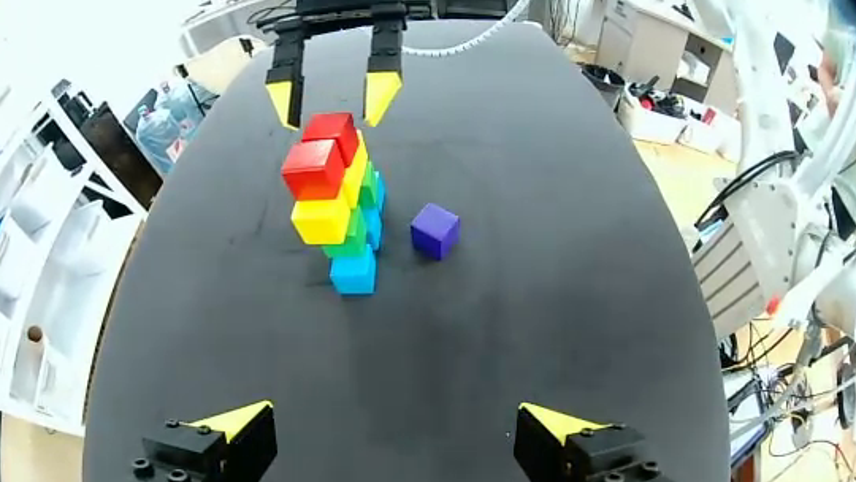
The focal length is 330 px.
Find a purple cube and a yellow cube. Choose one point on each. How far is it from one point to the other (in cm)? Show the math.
Purple cube: pixel (433, 227), depth ≈ 26.7 cm
Yellow cube: pixel (321, 222), depth ≈ 21.2 cm
Offset across the image ≈ 8.0 cm
Depth offset = 26.7 − 21.2 = 5.5 cm
Total distance = √(offset across the image² + depth offset²) = √(8.0² + 5.5²) = 9.7 cm
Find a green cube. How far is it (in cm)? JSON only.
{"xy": [352, 246], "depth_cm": 24.7}
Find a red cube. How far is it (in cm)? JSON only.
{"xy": [313, 167], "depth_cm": 19.2}
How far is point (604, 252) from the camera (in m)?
0.269
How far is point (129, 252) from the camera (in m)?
1.343
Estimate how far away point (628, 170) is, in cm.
31.4
